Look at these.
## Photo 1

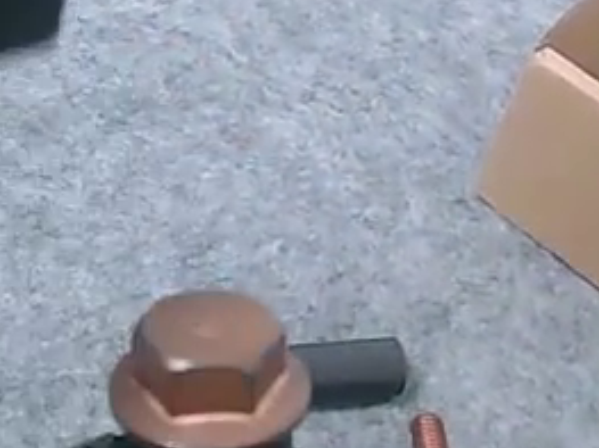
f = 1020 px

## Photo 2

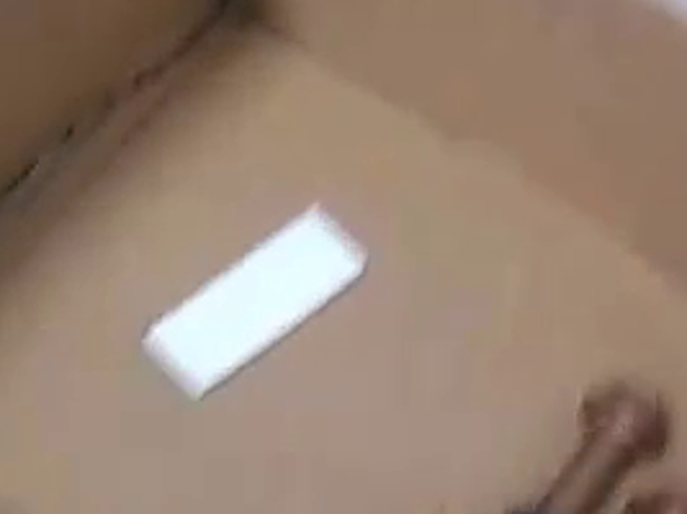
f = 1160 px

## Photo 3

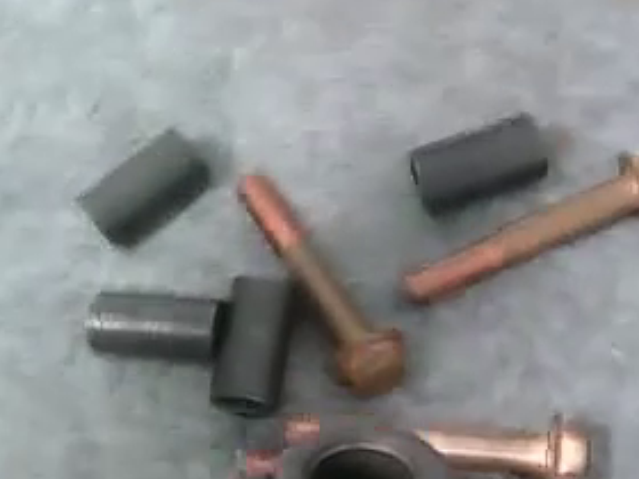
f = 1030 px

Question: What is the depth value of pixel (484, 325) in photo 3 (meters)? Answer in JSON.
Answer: {"answer_m": 0.264}

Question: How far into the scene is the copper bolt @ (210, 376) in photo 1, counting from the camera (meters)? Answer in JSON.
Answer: {"answer_m": 0.110}

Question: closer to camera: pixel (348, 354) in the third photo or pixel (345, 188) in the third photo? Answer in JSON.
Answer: {"answer": "pixel (348, 354) in the third photo"}

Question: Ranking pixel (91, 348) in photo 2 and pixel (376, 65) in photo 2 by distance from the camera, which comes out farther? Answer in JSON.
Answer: {"answer": "pixel (376, 65) in photo 2"}

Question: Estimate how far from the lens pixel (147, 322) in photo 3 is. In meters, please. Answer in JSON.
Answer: {"answer_m": 0.265}

